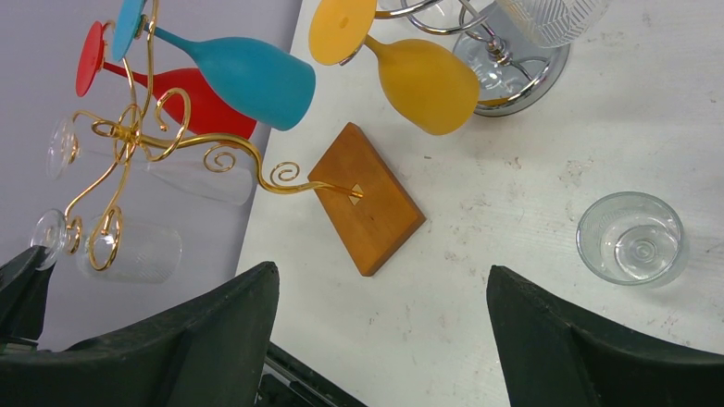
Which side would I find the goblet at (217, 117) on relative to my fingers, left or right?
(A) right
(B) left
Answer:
(B) left
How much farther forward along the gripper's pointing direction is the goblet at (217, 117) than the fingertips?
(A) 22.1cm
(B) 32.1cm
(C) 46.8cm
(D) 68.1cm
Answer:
(B) 32.1cm
